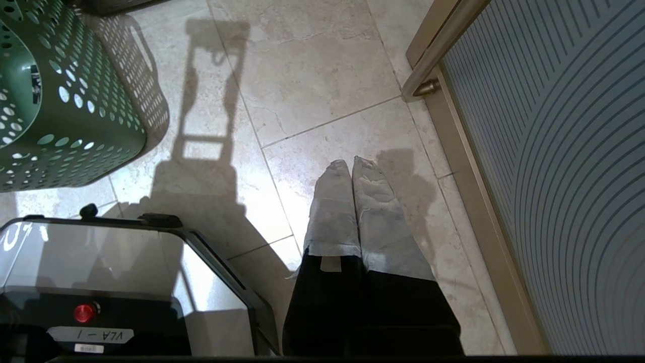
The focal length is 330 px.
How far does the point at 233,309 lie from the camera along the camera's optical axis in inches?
17.14

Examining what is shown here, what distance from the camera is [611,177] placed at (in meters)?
0.32

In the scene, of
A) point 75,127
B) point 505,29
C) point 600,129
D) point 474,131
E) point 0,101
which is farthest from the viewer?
point 0,101

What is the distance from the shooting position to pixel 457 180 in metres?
0.65

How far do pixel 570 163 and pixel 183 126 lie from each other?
2.154 feet

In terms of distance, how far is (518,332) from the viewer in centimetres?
62.6

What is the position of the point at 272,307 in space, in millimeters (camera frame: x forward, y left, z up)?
(657, 107, -252)

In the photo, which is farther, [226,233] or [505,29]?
[226,233]

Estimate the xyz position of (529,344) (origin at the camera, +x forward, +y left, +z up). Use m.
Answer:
(0.608, -0.383, -0.302)

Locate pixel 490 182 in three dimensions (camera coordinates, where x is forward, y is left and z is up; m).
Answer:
(0.542, -0.274, 0.001)

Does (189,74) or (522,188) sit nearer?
(522,188)

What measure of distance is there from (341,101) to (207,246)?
1.258ft

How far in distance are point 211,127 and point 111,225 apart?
11.76 inches

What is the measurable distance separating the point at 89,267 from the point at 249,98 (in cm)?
41.1

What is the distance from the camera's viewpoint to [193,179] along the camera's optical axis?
669mm

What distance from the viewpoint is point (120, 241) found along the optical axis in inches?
16.93

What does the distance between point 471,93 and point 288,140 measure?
34.9 cm

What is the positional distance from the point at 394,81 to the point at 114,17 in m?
0.60

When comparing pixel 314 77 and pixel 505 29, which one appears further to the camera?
pixel 314 77

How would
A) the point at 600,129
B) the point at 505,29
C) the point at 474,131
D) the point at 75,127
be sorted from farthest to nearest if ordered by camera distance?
the point at 474,131 > the point at 75,127 > the point at 505,29 > the point at 600,129

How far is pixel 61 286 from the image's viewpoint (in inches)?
16.81

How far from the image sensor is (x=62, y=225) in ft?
1.41

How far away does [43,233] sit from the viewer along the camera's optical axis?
0.43m
